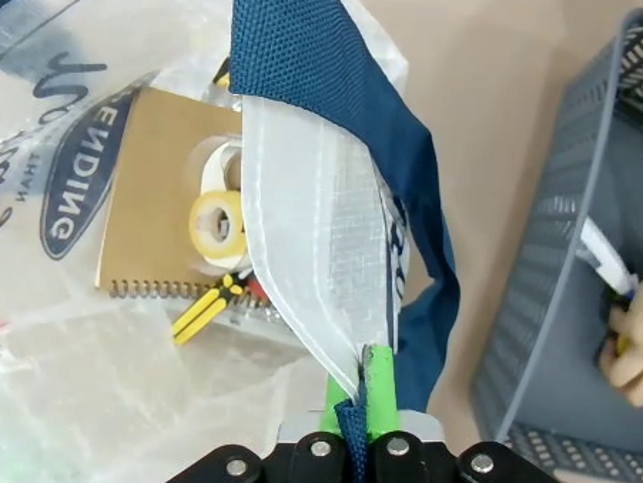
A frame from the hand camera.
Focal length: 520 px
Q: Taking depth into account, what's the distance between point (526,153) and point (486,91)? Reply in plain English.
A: About 0.060 meters, straight-line.
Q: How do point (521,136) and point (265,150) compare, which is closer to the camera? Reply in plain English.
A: The closer one is point (265,150).
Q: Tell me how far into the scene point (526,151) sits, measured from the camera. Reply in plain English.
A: Roughly 0.393 meters.
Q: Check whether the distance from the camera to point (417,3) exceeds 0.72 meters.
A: no
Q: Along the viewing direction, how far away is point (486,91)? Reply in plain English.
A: Around 0.394 meters.
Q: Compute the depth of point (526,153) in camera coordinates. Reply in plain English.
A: Around 0.393 meters.
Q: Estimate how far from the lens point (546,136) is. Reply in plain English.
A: 0.392 meters, roughly.
